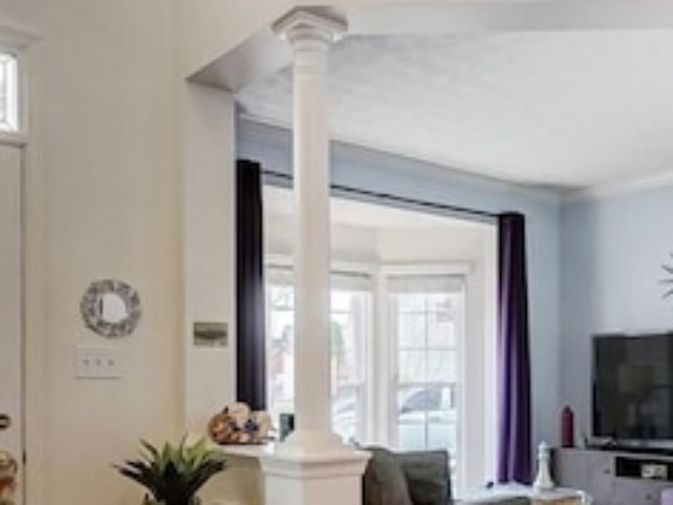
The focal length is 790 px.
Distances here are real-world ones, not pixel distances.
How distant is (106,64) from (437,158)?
9.90ft

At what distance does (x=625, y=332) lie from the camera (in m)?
6.34

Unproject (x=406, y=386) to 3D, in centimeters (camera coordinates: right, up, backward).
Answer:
(63, -118, -675)

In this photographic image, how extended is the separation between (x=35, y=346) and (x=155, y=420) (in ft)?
1.84

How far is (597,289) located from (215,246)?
4243 millimetres

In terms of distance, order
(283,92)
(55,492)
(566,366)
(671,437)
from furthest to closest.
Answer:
1. (566,366)
2. (671,437)
3. (283,92)
4. (55,492)

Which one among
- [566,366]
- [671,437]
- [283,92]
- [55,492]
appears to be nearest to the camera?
[55,492]

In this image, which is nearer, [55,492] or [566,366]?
[55,492]

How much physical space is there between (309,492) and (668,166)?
4.71 meters

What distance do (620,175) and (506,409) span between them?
2182 millimetres

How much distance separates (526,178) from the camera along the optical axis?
666cm

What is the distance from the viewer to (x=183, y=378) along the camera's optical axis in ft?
11.4

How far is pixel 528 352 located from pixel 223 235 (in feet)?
12.2

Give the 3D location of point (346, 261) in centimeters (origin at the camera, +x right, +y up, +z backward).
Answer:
(13, -10, -685)

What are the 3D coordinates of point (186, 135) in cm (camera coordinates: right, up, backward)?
(-59, 46, -363)

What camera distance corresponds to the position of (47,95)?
3441 millimetres

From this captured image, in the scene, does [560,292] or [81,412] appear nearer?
[81,412]

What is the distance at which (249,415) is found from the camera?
336 cm

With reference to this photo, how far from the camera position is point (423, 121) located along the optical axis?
5214 millimetres

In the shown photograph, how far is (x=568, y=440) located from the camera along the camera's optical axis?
6347 mm

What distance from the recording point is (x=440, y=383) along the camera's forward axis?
680 centimetres

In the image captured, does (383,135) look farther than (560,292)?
No

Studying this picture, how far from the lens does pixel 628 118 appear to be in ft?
16.5
